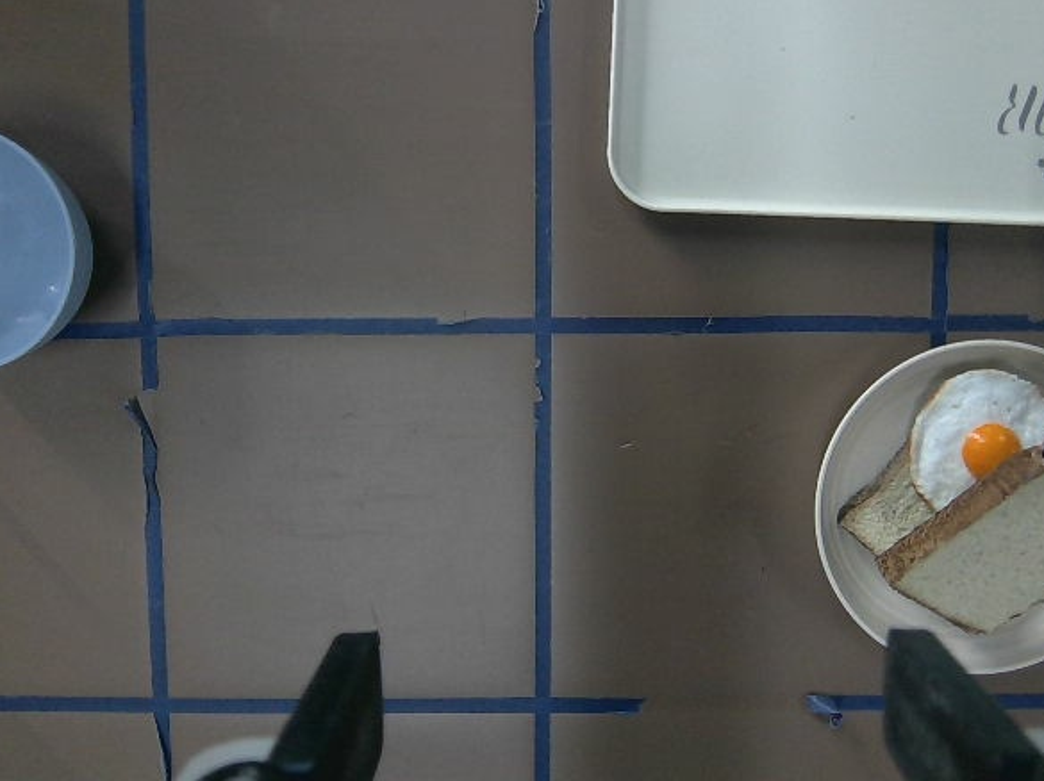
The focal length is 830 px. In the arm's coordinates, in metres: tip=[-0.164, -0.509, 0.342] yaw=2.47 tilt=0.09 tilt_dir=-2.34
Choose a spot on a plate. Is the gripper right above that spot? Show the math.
Plate: pixel (871, 432)
Where the gripper would land: (582, 435)
Offset right in the picture ≈ 0.174 m
Offset up in the picture ≈ 0.000 m
Picture right, in the arm's axes = (cos(yaw), sin(yaw)) = (cos(2.47), sin(2.47)) = (-0.783, 0.622)
Picture up, in the arm's axes = (-sin(yaw), cos(yaw)) = (-0.622, -0.783)
Move = offset right * picture right + offset up * picture up = 0.174 * (-0.783, 0.622) + 0.000 * (-0.622, -0.783) = (-0.136, 0.108) m
Target = tip + move = (-0.164, -0.509) + (-0.136, 0.108) = (-0.300, -0.401) m
Distance to move = sqrt((-0.136)^2 + 0.108^2) = 0.174 m
Lined up (within 0.02 m)? 0.174 >= 0.02, so no
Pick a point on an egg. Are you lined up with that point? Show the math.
Egg: pixel (987, 414)
Where the gripper would land: (582, 435)
Offset right in the picture ≈ 0.236 m
Offset up in the picture ≈ 0.010 m
Picture right, in the arm's axes = (cos(yaw), sin(yaw)) = (cos(2.47), sin(2.47)) = (-0.783, 0.622)
Picture up, in the arm's axes = (-sin(yaw), cos(yaw)) = (-0.622, -0.783)
Move = offset right * picture right + offset up * picture up = 0.236 * (-0.783, 0.622) + 0.010 * (-0.622, -0.783) = (-0.191, 0.139) m
Target = tip + move = (-0.164, -0.509) + (-0.191, 0.139) = (-0.355, -0.370) m
Distance to move = sqrt((-0.191)^2 + 0.139^2) = 0.236 m
Lined up (within 0.02 m)? 0.236 >= 0.02, so no
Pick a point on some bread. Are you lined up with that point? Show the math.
Bread: pixel (1030, 530)
Where the gripper would land: (582, 435)
Offset right in the picture ≈ 0.253 m
Offset up in the picture ≈ -0.055 m
Picture right, in the arm's axes = (cos(yaw), sin(yaw)) = (cos(2.47), sin(2.47)) = (-0.783, 0.622)
Picture up, in the arm's axes = (-sin(yaw), cos(yaw)) = (-0.622, -0.783)
Move = offset right * picture right + offset up * picture up = 0.253 * (-0.783, 0.622) + (-0.055) * (-0.622, -0.783) = (-0.164, 0.200) m
Target = tip + move = (-0.164, -0.509) + (-0.164, 0.200) = (-0.328, -0.309) m
Distance to move = sqrt((-0.164)^2 + 0.200^2) = 0.259 m
Lined up (within 0.02 m)? 0.259 >= 0.02, so no
